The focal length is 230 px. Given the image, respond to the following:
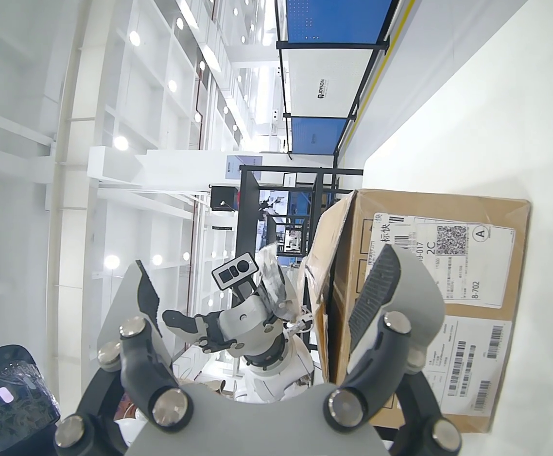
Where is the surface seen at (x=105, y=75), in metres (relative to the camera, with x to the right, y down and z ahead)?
(-2.592, -2.322, 3.364)

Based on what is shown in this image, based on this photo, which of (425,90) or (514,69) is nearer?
(514,69)

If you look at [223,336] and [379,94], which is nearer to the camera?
[223,336]

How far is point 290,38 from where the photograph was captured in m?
2.372

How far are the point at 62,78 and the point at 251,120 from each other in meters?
3.777

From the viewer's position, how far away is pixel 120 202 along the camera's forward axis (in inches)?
161.79

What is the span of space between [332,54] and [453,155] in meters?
2.919

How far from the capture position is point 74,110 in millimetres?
3314

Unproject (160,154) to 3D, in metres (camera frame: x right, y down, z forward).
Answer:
(-1.959, -1.251, 3.916)

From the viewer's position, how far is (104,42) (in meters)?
3.275

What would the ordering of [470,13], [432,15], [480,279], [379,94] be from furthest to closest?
[379,94], [432,15], [470,13], [480,279]

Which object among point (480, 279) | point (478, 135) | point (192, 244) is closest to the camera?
point (480, 279)

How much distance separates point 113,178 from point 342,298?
14.006ft

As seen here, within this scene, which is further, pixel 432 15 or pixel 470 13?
pixel 432 15

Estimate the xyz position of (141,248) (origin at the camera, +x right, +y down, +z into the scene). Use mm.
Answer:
(-2671, 402, 4602)

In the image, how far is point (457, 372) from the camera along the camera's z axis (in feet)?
0.716

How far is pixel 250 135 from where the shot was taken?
19.503 feet

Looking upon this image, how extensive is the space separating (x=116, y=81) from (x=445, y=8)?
448.9 cm

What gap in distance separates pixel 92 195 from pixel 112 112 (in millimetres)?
1426

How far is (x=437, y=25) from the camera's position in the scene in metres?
1.425

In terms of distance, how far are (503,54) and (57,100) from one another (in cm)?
501.7

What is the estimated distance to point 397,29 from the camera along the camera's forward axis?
6.862ft

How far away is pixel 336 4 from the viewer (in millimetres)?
1961
